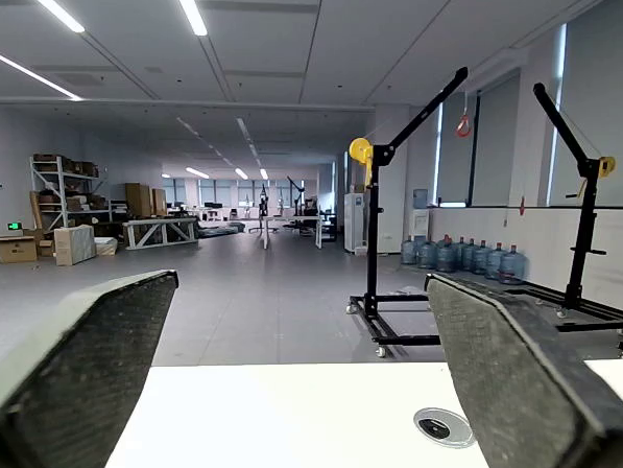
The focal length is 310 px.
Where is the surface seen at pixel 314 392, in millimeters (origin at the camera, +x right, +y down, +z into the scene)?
(4, 195, 379)

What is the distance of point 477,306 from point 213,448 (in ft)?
1.038

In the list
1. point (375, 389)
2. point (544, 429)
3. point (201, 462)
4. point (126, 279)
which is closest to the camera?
point (544, 429)

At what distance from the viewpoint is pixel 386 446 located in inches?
11.52

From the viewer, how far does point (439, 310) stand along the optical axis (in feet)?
0.290

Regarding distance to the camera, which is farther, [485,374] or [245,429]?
[245,429]

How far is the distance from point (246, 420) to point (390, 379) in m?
0.190

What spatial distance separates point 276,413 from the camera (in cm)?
34.1

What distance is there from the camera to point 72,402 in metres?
0.059

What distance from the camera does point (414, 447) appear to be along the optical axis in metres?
0.291

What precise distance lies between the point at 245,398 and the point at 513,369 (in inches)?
14.58

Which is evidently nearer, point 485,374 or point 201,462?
point 485,374

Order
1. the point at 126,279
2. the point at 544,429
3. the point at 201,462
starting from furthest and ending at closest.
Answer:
1. the point at 201,462
2. the point at 126,279
3. the point at 544,429

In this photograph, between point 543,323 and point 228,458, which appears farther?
point 228,458

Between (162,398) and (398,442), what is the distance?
27.1cm

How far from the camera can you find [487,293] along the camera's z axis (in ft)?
0.235

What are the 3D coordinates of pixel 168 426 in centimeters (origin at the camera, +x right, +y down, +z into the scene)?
(-14.9, 20.1, 31.9)

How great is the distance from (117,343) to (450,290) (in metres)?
0.083

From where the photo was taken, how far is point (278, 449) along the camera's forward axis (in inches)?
11.42

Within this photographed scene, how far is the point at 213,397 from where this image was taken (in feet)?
1.211

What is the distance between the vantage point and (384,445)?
29.4 cm

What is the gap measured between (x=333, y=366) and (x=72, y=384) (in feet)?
1.372

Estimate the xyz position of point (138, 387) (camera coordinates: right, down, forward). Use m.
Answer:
(-0.045, 0.040, 0.079)
